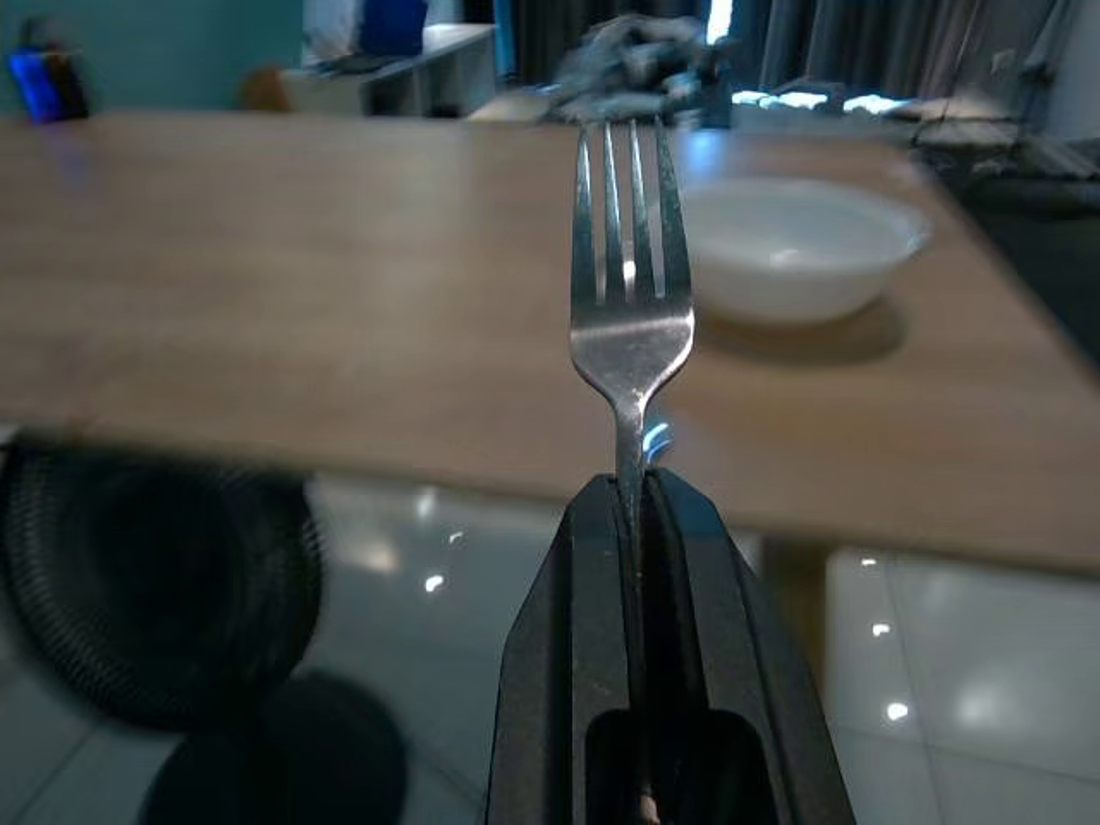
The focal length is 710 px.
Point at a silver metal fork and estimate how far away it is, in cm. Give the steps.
Position in the image: (631, 336)
Endpoints: (571, 335), (691, 335)
Apparent size = 691 − 571 = 120 px
True size ≈ 2.2 cm
Distance from the camera = focal length × true size ÷ apparent size = 710 × 2.2 ÷ 120 = 13.0 cm
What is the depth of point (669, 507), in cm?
8.9
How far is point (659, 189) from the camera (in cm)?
15.5
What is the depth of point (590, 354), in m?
0.125
